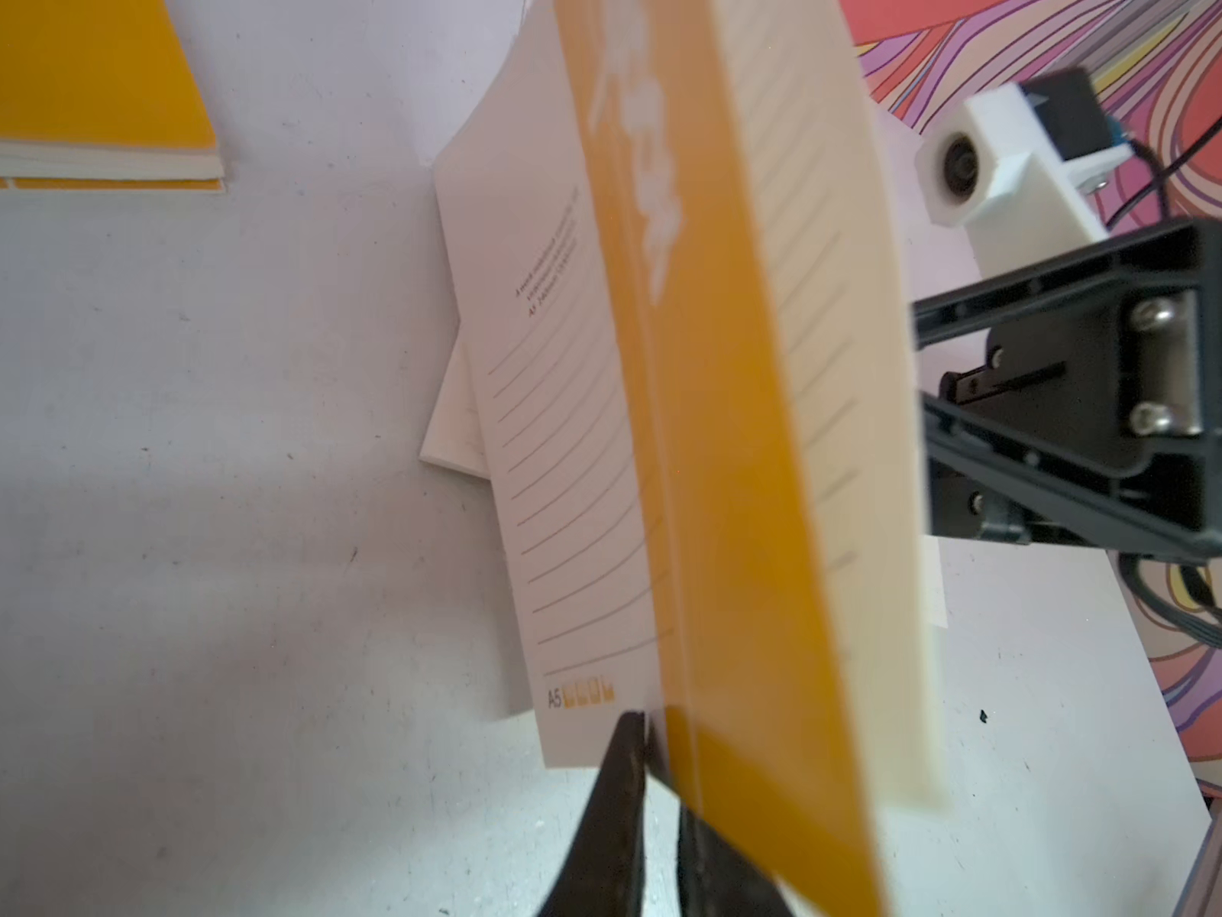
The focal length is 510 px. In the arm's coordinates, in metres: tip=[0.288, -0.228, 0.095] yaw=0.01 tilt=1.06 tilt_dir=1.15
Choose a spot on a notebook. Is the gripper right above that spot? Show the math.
Notebook: pixel (62, 100)
Where the gripper would land: (552, 735)
Error right in the image ≈ -0.137 m
Error up in the image ≈ 0.134 m
Image right, in the arm's axes = (cos(yaw), sin(yaw)) = (cos(0.01), sin(0.01)) = (1.000, 0.010)
Image up, in the arm's axes = (-sin(yaw), cos(yaw)) = (-0.010, 1.000)
Move = error right · image right + error up · image up = -0.137 · (1.000, 0.010) + 0.134 · (-0.010, 1.000) = (-0.138, 0.133) m
New position = tip + move = (0.288, -0.228) + (-0.138, 0.133) = (0.150, -0.095) m
Length of the move = √((-0.138)² + 0.133²) = 0.192 m
Lined up (within 0.02 m)? 0.192 ≥ 0.02, so no
